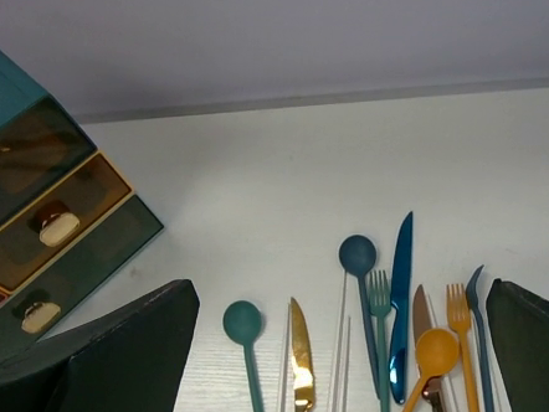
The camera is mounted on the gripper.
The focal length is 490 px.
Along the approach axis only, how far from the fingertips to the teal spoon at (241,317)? 18.2 centimetres.
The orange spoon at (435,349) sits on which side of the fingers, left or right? Right.
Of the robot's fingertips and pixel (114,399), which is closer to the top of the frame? The robot's fingertips.
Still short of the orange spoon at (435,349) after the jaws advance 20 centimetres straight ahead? No.
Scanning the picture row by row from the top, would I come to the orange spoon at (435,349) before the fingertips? No.
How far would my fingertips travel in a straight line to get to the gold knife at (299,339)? 37.9 centimetres.
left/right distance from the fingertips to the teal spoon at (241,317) Left 10.4 centimetres.
